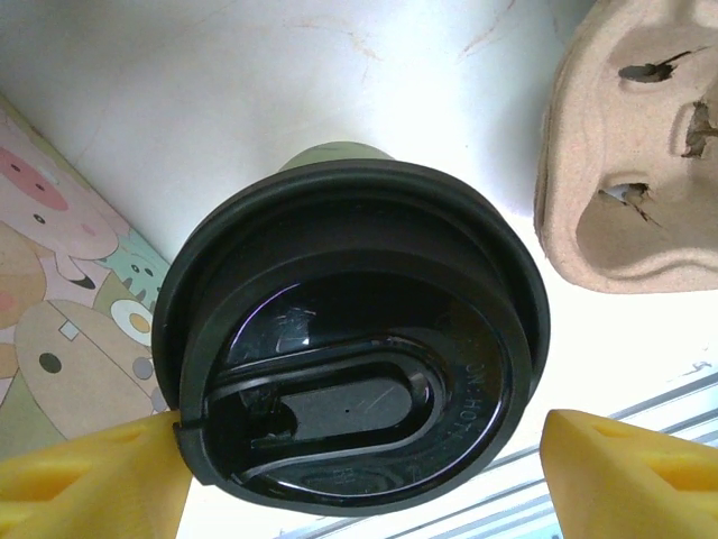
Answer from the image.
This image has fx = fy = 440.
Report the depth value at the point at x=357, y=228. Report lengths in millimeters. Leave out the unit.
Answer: 77
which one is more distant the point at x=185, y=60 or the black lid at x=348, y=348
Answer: point at x=185, y=60
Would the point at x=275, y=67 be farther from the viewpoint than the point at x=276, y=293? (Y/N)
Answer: Y
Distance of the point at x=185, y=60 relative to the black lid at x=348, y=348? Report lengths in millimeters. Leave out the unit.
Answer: 143
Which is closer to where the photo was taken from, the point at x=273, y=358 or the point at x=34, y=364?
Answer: point at x=273, y=358
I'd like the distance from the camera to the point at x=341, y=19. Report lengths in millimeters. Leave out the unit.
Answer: 165
